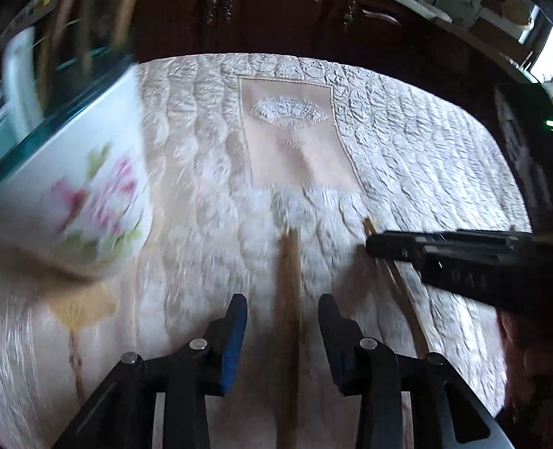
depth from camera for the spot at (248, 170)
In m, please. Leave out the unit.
0.185

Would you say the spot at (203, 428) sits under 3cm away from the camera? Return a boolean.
False

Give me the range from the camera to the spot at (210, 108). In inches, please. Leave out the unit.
8.1

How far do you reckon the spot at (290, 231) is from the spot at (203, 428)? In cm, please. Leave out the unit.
13.4

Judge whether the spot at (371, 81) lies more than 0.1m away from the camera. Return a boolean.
True

